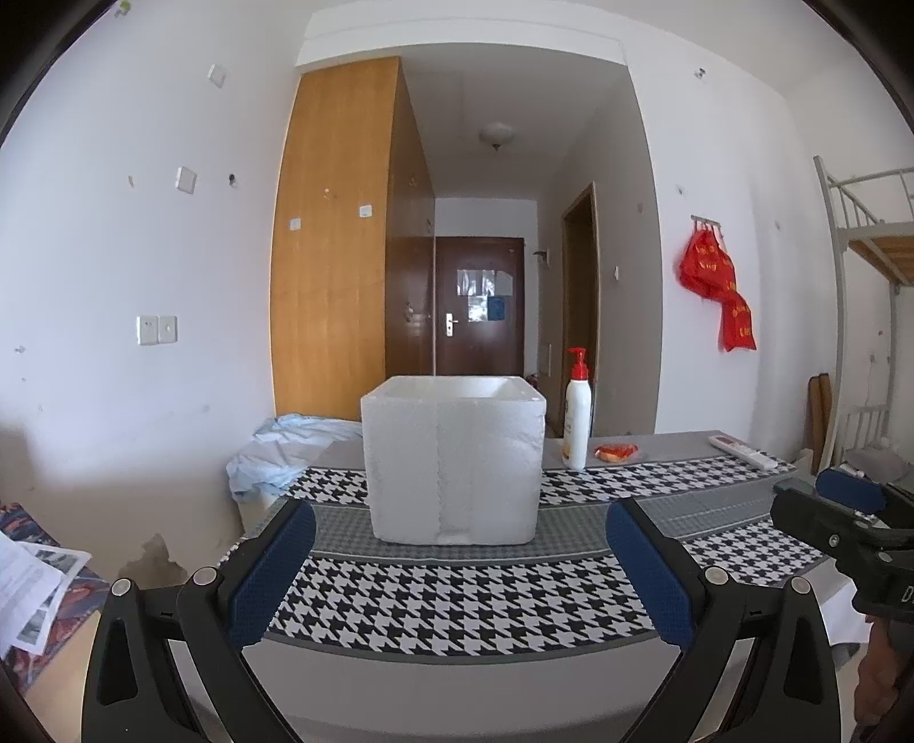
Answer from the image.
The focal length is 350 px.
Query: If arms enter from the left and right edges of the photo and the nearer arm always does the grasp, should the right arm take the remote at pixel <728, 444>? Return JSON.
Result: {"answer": "yes"}
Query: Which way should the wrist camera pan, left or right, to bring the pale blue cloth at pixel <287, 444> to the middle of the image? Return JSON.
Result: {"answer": "left"}
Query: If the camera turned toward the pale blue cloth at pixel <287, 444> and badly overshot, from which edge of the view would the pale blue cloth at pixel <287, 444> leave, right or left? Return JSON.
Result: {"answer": "right"}
